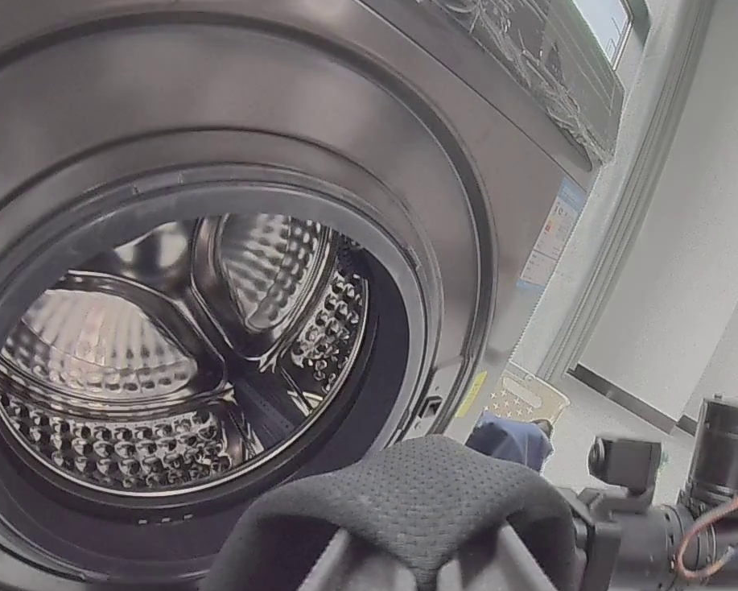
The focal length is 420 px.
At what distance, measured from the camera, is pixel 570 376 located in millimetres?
2323

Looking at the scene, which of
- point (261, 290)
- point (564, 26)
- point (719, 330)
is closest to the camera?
point (564, 26)

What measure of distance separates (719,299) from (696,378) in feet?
1.452

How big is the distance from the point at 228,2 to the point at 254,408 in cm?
49.8

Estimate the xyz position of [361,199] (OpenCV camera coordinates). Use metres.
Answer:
(-0.005, -0.054, 0.234)

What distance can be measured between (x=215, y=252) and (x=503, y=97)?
14.93 inches

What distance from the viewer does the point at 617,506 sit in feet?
0.650

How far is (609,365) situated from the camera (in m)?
2.172

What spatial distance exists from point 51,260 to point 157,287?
0.344 metres

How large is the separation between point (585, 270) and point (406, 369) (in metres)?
1.718

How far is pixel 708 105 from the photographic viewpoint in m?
1.749

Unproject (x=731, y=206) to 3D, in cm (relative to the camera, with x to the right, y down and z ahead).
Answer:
(193.0, -42.2, 171.0)

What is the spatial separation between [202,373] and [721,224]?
245.3cm

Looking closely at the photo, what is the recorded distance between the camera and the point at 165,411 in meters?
0.549

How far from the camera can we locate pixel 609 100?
33.1 centimetres

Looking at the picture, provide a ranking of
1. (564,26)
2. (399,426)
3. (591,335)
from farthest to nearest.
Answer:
(591,335)
(399,426)
(564,26)

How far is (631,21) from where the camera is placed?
5.170ft

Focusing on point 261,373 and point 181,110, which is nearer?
point 181,110

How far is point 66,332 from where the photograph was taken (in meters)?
0.436

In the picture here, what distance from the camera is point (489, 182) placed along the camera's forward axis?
0.282 meters

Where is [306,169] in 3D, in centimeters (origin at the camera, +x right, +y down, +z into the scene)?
(-3.3, -6.4, 20.7)

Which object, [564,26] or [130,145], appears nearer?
[130,145]

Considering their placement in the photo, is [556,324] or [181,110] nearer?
[181,110]
